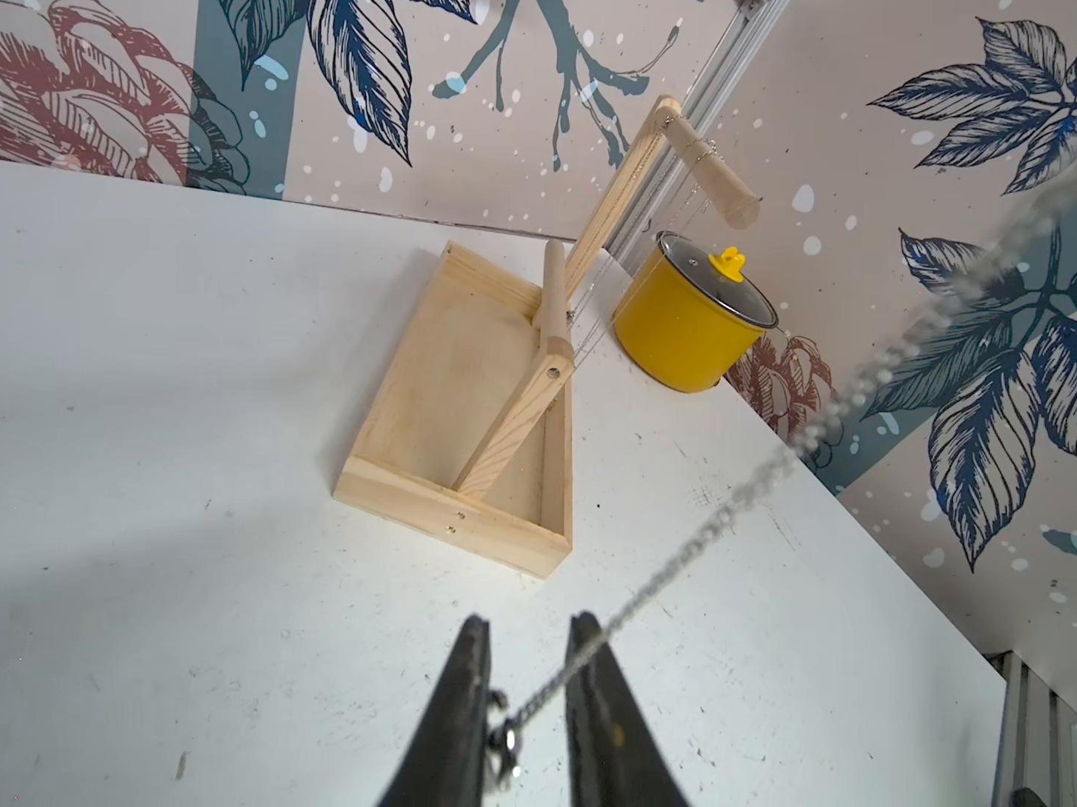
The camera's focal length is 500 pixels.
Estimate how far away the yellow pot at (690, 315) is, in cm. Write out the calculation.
Actual size ≈ 14.8 cm
Opposite edges: (645, 265), (738, 358)
Apparent size = √((738 - 645)² + (358 - 265)²) = 132 px
Distance from the camera = focal length · actual size / apparent size = 500 · 14.8 / 132 = 56.1 cm
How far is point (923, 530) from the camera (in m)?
0.616
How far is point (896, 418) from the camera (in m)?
0.623
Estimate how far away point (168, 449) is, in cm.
28.2
